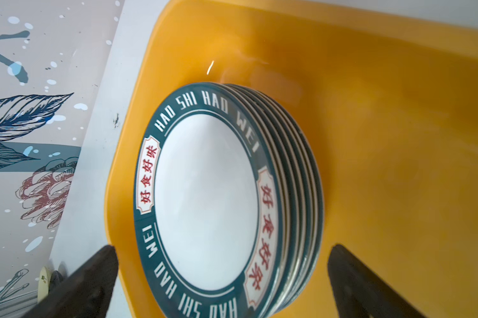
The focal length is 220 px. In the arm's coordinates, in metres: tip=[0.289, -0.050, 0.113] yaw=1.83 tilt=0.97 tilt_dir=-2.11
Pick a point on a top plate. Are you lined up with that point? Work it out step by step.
Top plate: pixel (206, 200)
Spot straight below the gripper: (269, 236)
Error right in the picture ≈ -0.066 m
Error up in the picture ≈ 0.012 m
Picture right, in the arm's axes = (cos(yaw), sin(yaw)) = (cos(1.83), sin(1.83)) = (-0.256, 0.967)
Picture up, in the arm's axes = (-sin(yaw), cos(yaw)) = (-0.967, -0.256)
Move = error right × picture right + error up × picture up = -0.066 × (-0.256, 0.967) + 0.012 × (-0.967, -0.256) = (0.005, -0.067) m
Goal = tip + move = (0.289, -0.050) + (0.005, -0.067) = (0.294, -0.117) m
Distance to move = √(0.005² + (-0.067)²) = 0.067 m
Lined up (within 0.02 m)? 0.067 ≥ 0.02, so no
